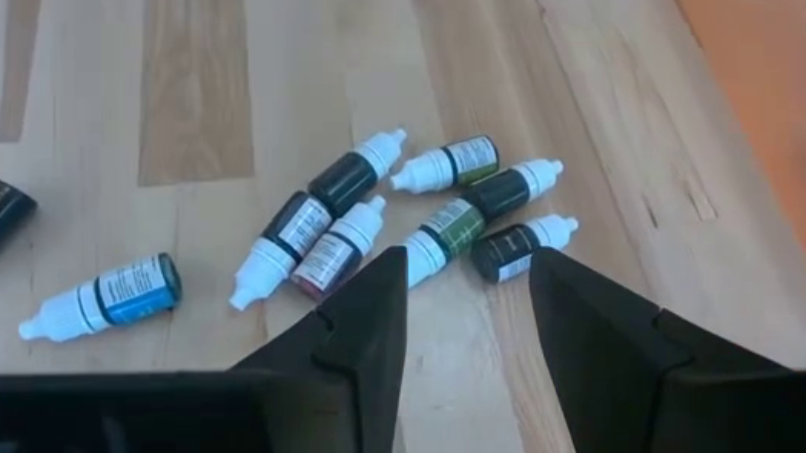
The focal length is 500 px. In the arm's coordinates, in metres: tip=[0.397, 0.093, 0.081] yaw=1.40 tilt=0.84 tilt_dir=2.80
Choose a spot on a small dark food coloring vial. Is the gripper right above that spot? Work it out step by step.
Small dark food coloring vial: pixel (504, 251)
Where the gripper would land: (401, 335)
Gap right in the image ~ 0.037 m
Gap up in the image ~ 0.031 m
Image right, in the arm's axes = (cos(yaw), sin(yaw)) = (cos(1.40), sin(1.40)) = (0.170, 0.985)
Image up, in the arm's axes = (-sin(yaw), cos(yaw)) = (-0.985, 0.170)
Move = gap right * image right + gap up * image up = 0.037 * (0.170, 0.985) + 0.031 * (-0.985, 0.170) = (-0.024, 0.042) m
Target = tip + move = (0.397, 0.093) + (-0.024, 0.042) = (0.373, 0.135) m
Length of the move = sqrt((-0.024)**2 + 0.042**2) = 0.048 m
Lined up (within 0.02 m)? 0.048 >= 0.02, so no
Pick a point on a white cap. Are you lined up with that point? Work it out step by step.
White cap: pixel (378, 148)
Where the gripper would land: (401, 335)
Gap right in the image ~ -0.015 m
Gap up in the image ~ 0.075 m
Image right, in the arm's axes = (cos(yaw), sin(yaw)) = (cos(1.40), sin(1.40)) = (0.170, 0.985)
Image up, in the arm's axes = (-sin(yaw), cos(yaw)) = (-0.985, 0.170)
Move = gap right * image right + gap up * image up = -0.015 * (0.170, 0.985) + 0.075 * (-0.985, 0.170) = (-0.076, -0.002) m
Target = tip + move = (0.397, 0.093) + (-0.076, -0.002) = (0.321, 0.091) m
Length of the move = sqrt((-0.076)**2 + (-0.002)**2) = 0.076 m
Lined up (within 0.02 m)? 0.076 >= 0.02, so no
